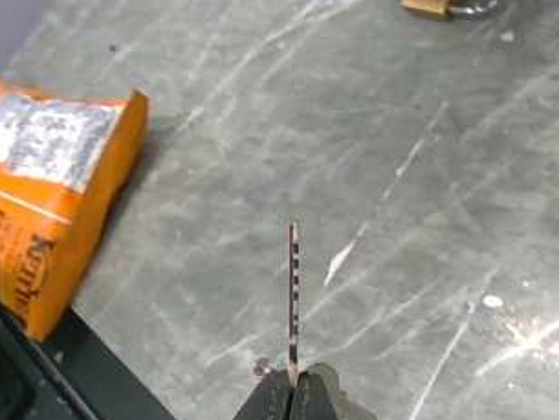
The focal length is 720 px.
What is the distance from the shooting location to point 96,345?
448 millimetres

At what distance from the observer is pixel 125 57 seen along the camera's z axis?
1.950 ft

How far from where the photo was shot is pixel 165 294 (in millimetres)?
428

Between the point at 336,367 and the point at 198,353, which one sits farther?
the point at 198,353

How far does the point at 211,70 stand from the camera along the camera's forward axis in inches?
20.09

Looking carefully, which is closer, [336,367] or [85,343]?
[336,367]

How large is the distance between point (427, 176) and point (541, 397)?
126 millimetres

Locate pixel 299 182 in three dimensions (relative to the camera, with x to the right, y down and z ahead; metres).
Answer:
(0.011, -0.015, 0.404)

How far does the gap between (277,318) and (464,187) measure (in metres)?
0.113

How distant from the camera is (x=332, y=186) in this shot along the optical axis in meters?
0.387

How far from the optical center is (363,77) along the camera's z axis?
41.3 cm

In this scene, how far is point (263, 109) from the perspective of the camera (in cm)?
45.6

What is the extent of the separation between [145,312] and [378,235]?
0.158 meters

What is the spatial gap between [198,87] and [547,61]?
247 mm

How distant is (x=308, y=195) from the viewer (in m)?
0.394

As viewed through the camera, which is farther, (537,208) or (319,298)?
(319,298)

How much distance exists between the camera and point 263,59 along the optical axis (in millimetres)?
481

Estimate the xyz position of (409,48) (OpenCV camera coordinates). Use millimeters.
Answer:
(71, -87, 403)

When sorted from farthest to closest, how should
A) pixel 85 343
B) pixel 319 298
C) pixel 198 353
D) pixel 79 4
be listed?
pixel 79 4
pixel 85 343
pixel 198 353
pixel 319 298

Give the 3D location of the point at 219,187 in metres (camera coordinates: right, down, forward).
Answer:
(-0.036, -0.013, 0.446)

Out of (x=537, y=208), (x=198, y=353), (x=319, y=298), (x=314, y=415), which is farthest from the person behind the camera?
(x=198, y=353)

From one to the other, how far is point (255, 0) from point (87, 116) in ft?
0.459

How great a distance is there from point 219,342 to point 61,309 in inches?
5.72
